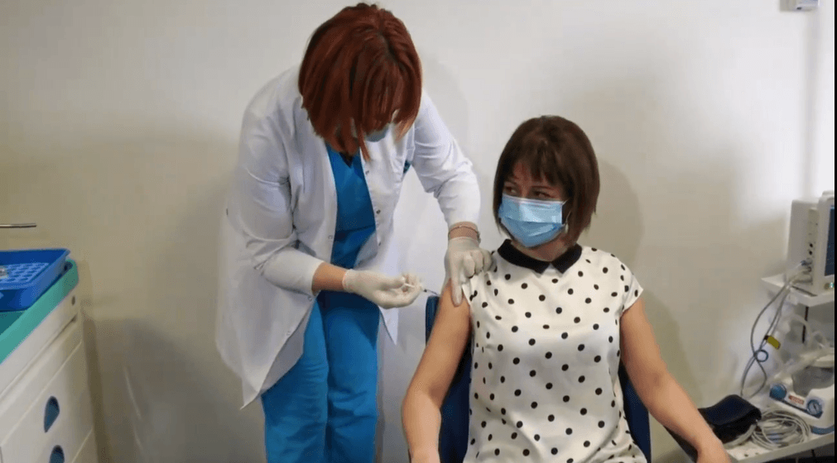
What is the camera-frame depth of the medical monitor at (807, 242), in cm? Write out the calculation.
Edge pixels: (822, 193), (822, 293)
True span parallel to the image plane ≈ 27.0 cm
Span in pixels = 293 - 193 = 100 px
Focal length ≈ 710 px
Depth = focal length · true span / span in pixels = 710 · 27.0 / 100 = 191.7 cm
